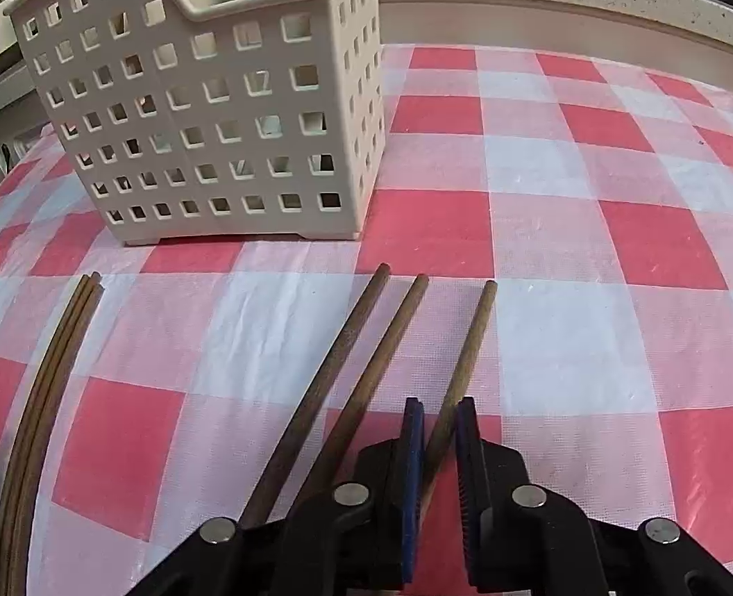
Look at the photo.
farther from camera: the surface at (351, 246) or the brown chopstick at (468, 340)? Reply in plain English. From the camera's viewpoint, the farther of the surface at (351, 246) and the brown chopstick at (468, 340) is the surface at (351, 246).
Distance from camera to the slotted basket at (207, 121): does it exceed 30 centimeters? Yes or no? No
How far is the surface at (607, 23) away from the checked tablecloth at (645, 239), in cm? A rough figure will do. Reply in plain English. Taking depth into account, the surface at (607, 23) and the checked tablecloth at (645, 239) are 28 centimeters apart.
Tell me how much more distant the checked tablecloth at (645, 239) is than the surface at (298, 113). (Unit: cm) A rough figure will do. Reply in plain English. The offset in depth of the checked tablecloth at (645, 239) relative to the surface at (298, 113) is 3 centimeters.
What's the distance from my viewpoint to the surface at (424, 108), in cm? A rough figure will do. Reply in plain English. The depth of the surface at (424, 108) is 26 centimeters.
